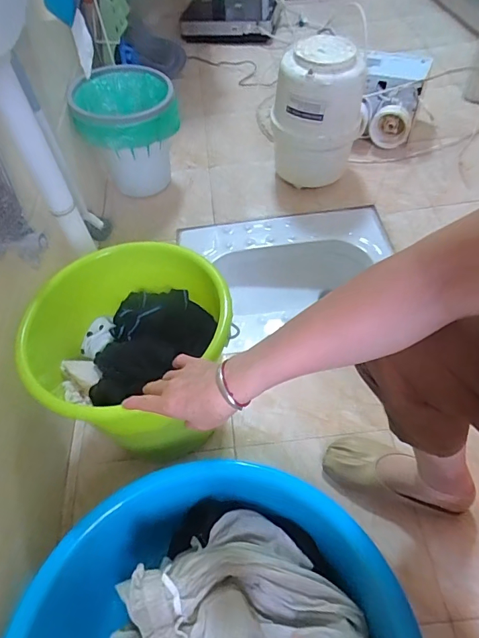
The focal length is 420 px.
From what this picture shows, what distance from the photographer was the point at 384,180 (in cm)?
123.2

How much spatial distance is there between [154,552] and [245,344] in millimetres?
453

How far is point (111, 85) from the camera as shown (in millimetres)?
1101

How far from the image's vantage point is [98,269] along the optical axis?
718 millimetres

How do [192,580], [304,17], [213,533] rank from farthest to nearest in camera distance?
1. [304,17]
2. [213,533]
3. [192,580]

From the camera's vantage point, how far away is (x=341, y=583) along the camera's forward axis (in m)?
0.570

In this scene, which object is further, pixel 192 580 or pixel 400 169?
pixel 400 169

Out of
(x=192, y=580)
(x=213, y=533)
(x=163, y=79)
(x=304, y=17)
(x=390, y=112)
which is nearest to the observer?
(x=192, y=580)

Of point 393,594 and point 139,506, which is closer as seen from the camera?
point 393,594

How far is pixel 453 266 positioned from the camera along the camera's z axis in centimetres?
32.2

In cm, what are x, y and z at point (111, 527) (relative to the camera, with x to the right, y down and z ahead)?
(-18.6, 30.4, 60.9)

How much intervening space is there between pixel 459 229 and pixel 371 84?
3.461 ft

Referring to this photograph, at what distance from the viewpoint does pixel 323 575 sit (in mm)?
565

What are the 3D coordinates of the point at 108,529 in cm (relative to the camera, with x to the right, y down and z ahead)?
(-19.0, 30.5, 60.7)

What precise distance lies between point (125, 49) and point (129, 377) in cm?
116.2

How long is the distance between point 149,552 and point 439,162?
1250mm

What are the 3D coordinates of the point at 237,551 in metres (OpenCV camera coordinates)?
(-0.002, 0.298, 0.536)

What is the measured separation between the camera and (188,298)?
0.762 m

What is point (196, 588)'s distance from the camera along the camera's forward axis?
0.497 meters

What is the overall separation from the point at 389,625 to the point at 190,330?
1.644 feet

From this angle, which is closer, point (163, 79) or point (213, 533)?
point (213, 533)

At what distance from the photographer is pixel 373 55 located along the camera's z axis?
1.211 m

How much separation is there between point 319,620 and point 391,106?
123.8 centimetres
